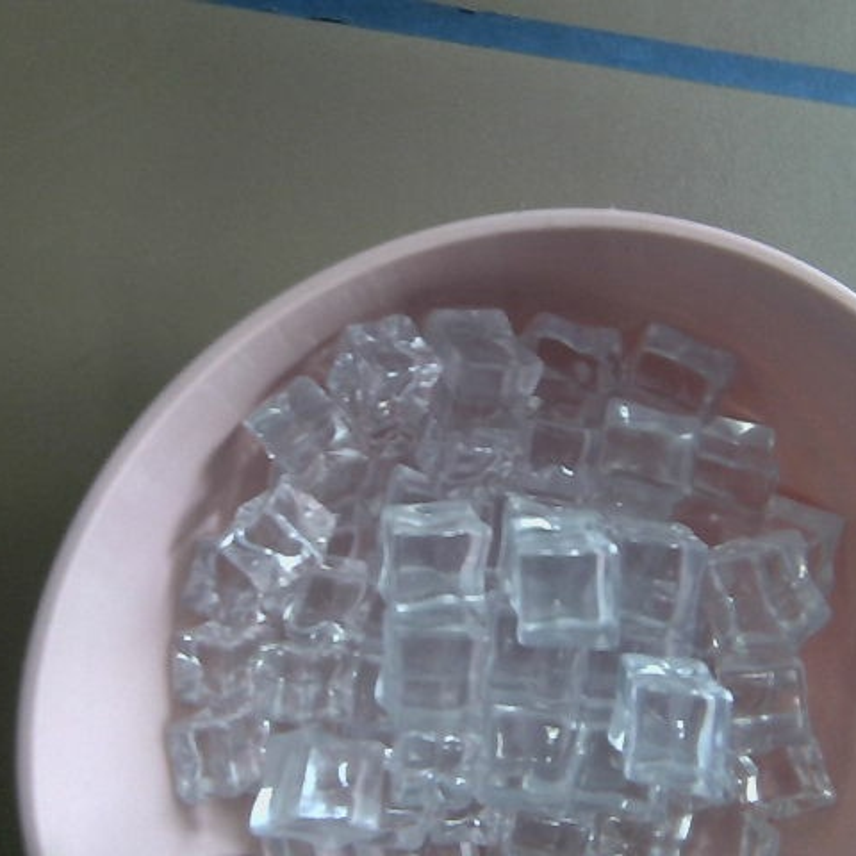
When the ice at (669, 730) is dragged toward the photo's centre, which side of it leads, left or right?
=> left
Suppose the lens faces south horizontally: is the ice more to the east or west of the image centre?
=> west
